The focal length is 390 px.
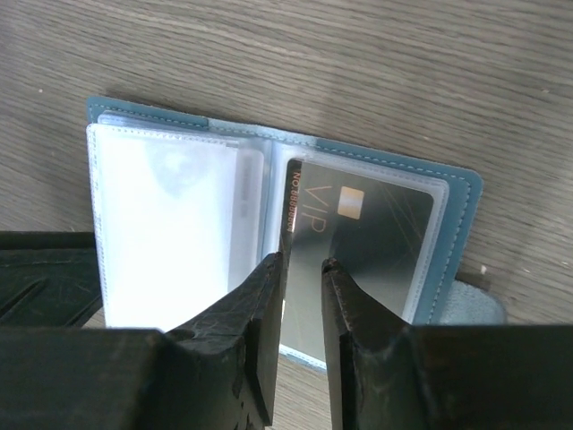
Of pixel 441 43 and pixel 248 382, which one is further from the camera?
pixel 441 43

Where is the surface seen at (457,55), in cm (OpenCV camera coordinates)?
(5.2, -4.8, 11.4)

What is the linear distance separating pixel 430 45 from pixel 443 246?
0.066 meters

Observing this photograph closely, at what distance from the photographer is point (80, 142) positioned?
0.190m

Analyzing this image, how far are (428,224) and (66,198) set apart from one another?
0.181 meters

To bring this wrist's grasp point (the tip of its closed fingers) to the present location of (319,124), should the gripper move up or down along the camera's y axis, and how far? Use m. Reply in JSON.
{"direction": "up", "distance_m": 0.052}

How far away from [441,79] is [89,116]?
0.474ft

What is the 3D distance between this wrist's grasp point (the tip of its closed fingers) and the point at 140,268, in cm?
6.2

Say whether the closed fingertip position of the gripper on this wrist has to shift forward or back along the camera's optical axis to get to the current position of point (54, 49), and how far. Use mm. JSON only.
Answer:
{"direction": "forward", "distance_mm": 28}

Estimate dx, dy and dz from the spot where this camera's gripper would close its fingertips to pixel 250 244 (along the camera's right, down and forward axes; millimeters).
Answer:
(-19, -9, 0)

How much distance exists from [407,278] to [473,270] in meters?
0.023

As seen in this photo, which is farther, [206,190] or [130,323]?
[130,323]

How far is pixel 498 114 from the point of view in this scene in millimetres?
115

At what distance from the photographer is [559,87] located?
106 millimetres

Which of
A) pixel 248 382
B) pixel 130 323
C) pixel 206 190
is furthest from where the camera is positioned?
pixel 130 323

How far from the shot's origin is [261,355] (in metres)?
0.091

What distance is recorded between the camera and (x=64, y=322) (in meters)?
0.163

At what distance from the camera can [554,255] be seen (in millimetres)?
121

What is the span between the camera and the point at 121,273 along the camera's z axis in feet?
0.505

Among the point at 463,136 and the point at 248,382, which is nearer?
the point at 248,382

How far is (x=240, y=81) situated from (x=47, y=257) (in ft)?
0.333

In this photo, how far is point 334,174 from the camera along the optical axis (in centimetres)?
13.7

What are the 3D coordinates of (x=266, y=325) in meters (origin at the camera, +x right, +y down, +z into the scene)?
(-0.005, 0.028, 0.099)

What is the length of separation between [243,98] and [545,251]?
0.118 meters

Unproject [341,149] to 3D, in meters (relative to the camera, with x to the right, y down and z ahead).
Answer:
(0.020, -0.023, 0.138)

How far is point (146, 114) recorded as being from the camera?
0.167 metres

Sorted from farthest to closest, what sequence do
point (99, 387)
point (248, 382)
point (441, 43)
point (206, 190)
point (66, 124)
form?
point (66, 124), point (206, 190), point (441, 43), point (248, 382), point (99, 387)
